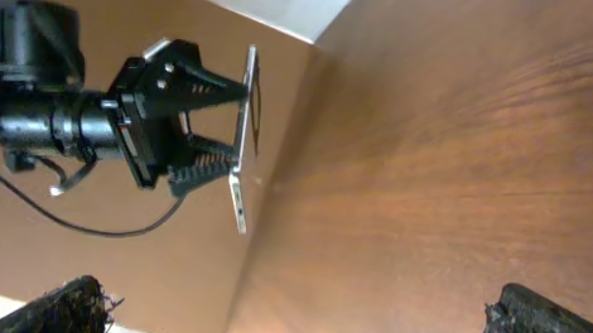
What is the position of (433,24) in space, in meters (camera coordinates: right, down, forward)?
(0.169, -0.176, 0.495)

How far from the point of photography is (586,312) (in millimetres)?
218

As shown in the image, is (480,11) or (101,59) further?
(101,59)

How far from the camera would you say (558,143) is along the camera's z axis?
0.267 m

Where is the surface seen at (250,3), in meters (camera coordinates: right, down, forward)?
(-0.120, -0.427, 1.053)

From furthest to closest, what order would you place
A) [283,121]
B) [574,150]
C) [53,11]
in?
[283,121] > [53,11] > [574,150]

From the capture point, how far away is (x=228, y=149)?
38.8 cm

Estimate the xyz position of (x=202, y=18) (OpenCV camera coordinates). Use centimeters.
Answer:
(-25.2, -39.8, 108.5)

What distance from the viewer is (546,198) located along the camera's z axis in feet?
0.862

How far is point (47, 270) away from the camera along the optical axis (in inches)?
35.65

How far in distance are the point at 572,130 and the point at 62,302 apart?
0.291 meters

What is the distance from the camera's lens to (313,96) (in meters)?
0.934

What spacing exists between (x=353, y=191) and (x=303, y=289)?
0.547 ft

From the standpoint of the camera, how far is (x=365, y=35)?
73.2 centimetres

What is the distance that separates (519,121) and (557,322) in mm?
271

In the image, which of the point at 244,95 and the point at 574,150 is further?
the point at 244,95

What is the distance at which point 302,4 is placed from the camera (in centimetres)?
98.9

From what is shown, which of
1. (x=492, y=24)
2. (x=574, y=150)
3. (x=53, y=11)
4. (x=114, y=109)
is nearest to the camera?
(x=574, y=150)

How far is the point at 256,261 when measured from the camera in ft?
2.968

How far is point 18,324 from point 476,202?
317mm

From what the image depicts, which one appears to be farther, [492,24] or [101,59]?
[101,59]

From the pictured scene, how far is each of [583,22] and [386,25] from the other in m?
0.391

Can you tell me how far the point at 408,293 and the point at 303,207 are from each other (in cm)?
37.4
